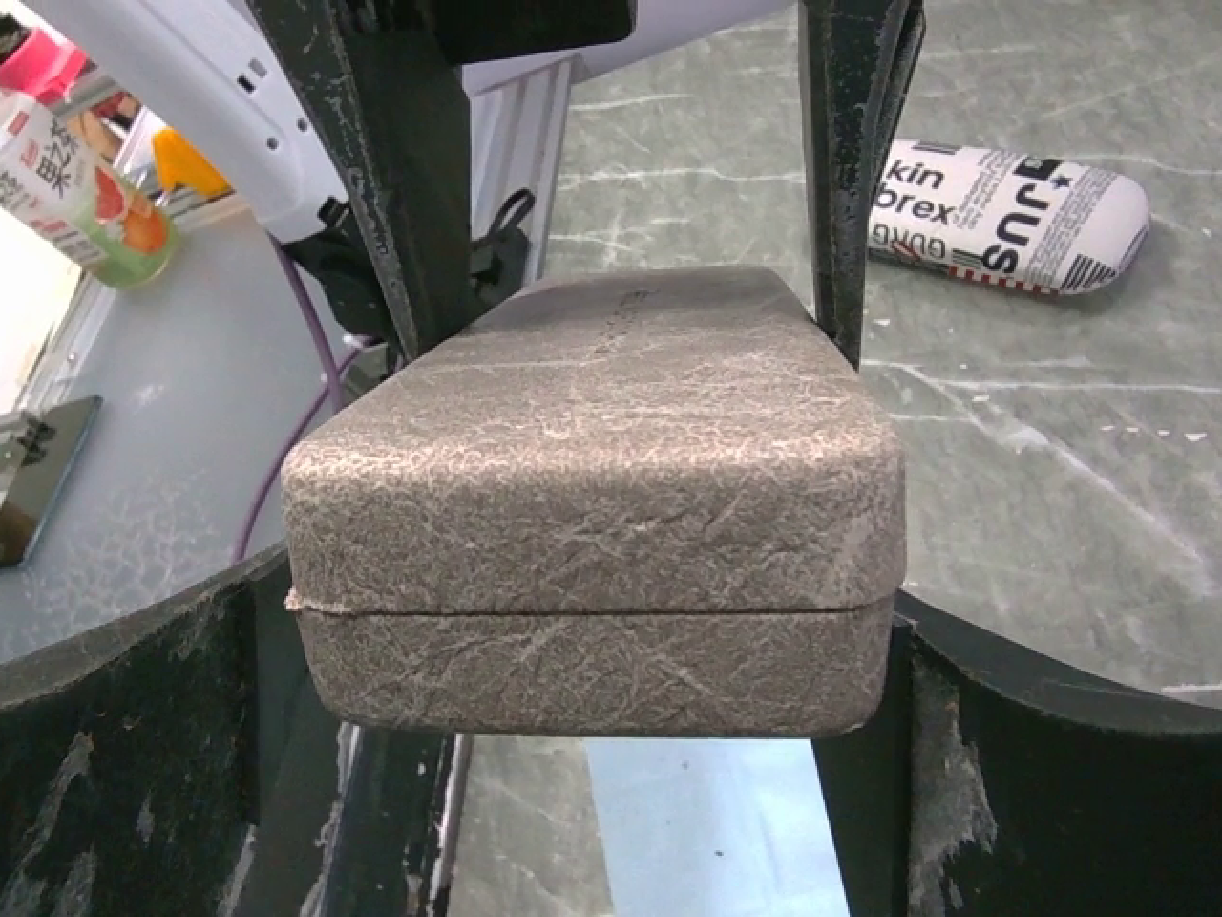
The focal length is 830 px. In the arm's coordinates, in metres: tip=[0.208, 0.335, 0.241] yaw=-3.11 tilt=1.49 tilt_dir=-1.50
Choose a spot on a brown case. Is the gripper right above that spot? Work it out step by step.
Brown case: pixel (596, 507)
Where the gripper would land: (817, 816)
Gap right in the image ≈ 0.033 m (as if seen from straight overhead; perspective puts the point's pixel left of the landing spot)
Gap up in the image ≈ -0.029 m (as if seen from straight overhead; perspective puts the point's pixel above the landing spot)
Image right, in the arm's axes = (cos(yaw), sin(yaw)) = (cos(-3.11), sin(-3.11)) = (-1.000, -0.032)
Image up, in the arm's axes = (-sin(yaw), cos(yaw)) = (0.032, -1.000)
Move = gap right × image right + gap up × image up = 0.033 × (-1.000, -0.032) + (-0.029) × (0.032, -1.000) = (-0.034, 0.028) m
Target = tip + move = (0.208, 0.335) + (-0.034, 0.028) = (0.174, 0.363) m
Distance to move = √((-0.034)² + 0.028²) = 0.044 m
Lined up (within 0.02 m)? 0.044 ≥ 0.02, so no
